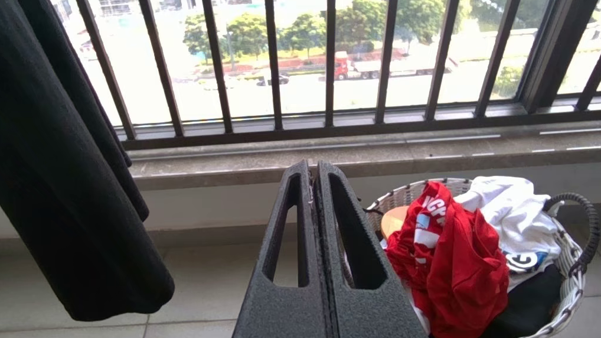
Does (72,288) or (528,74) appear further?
(528,74)

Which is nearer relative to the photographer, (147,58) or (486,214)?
(486,214)

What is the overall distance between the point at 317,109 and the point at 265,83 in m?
0.15

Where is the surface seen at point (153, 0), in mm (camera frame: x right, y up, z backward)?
(-311, 351, -798)

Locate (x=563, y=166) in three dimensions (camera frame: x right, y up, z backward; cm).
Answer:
(64.5, 0.5, -98.8)

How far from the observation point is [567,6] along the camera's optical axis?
0.87 meters

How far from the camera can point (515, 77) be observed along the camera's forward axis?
101.1 cm

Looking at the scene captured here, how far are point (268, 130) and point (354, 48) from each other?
0.910ft

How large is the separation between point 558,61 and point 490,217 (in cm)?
49.6

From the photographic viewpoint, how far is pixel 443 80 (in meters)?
0.98

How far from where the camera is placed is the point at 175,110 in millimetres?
927

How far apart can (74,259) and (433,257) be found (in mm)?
459

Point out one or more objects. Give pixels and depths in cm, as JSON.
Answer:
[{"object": "basket", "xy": [567, 302], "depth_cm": 58.2}]

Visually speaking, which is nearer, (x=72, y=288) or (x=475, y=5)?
(x=72, y=288)

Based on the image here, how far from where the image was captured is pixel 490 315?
0.57 meters

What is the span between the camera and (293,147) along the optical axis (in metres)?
0.99

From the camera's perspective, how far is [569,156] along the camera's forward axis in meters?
0.96

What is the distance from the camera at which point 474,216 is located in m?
0.60
